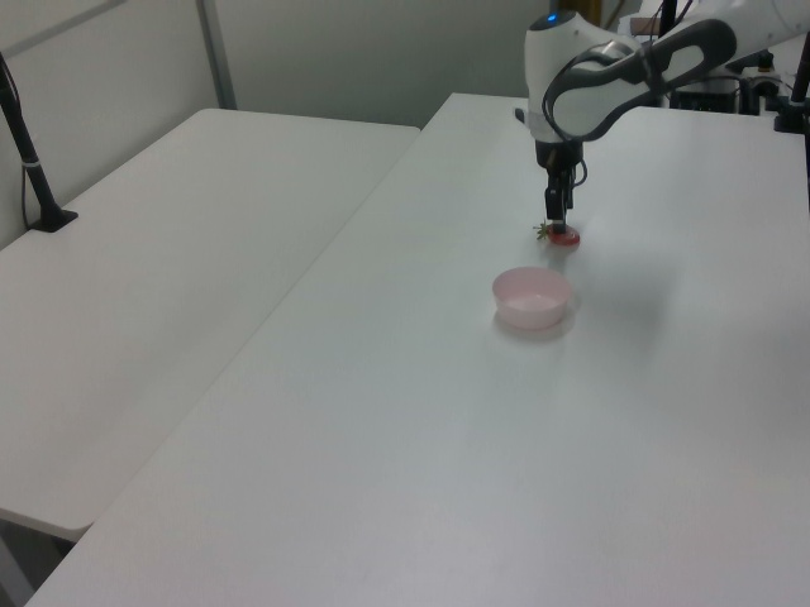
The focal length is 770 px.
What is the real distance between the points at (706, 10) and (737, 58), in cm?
6.9
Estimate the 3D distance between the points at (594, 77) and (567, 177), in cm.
26.4
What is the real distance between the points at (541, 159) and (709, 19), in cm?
36.9
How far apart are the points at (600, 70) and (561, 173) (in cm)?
23.9
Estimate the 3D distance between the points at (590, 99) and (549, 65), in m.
0.126
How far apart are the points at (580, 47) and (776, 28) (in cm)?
27.1
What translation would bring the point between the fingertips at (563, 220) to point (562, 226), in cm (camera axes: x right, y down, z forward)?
-1.1, 1.5, -4.4
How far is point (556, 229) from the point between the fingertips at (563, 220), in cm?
4.9
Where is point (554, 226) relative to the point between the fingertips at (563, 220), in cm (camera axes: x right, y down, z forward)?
-2.4, 1.5, -4.2
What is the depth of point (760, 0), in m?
0.888
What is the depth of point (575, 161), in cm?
122.3
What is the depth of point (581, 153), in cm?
123.0
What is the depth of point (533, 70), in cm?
113.0
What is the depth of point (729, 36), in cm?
90.8
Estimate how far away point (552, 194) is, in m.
1.225
